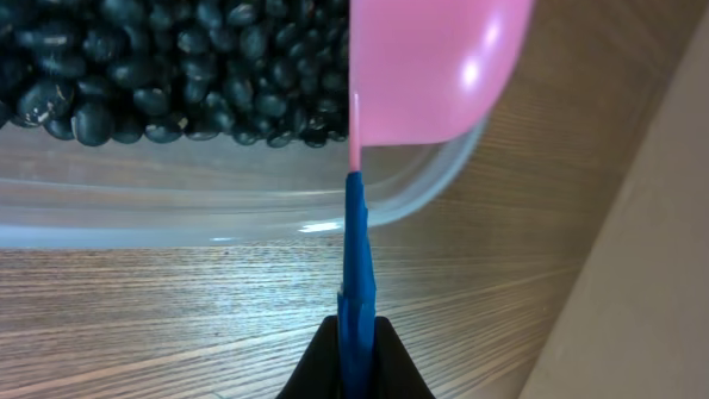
Which of these two is further from the camera: the spot at <63, 374>, the spot at <655, 11>?
the spot at <655, 11>

Find the depth of the spot at <613, 139>.
approximately 14.6 in

Tell me the distance from the viewpoint to the spot at <664, 261>.
approximately 16.4 in

Which of the spot at <36, 133> and the spot at <283, 161> is at the greater distance from the camera?
the spot at <283, 161>

Work out how far the spot at <646, 110> is from the camera's viewpoint.
approximately 15.4 in

Estimate, in the real 3D scene, the distance from the spot at <613, 139> to the spot at <664, 261>.
approximately 6.3 in

